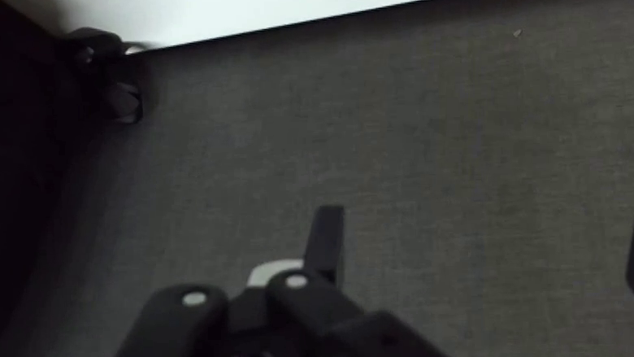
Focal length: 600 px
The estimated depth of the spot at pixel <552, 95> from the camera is 55.8 cm.
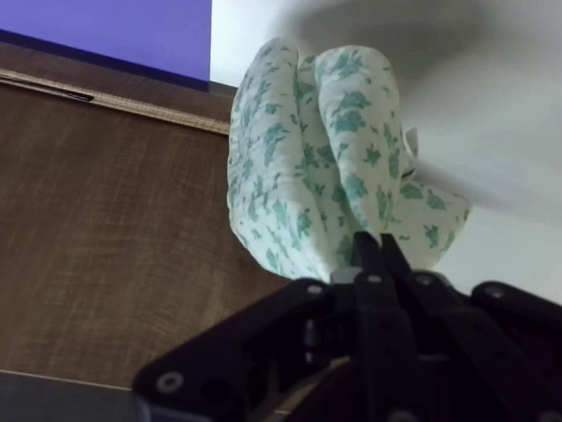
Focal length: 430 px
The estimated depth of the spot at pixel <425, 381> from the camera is 7.8 cm.
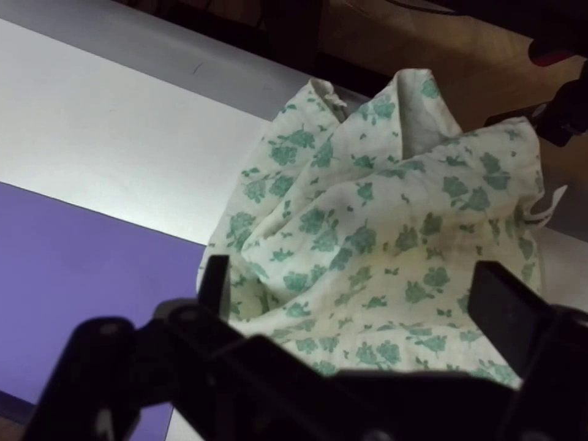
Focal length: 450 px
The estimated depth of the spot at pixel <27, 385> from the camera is 29.8 cm.
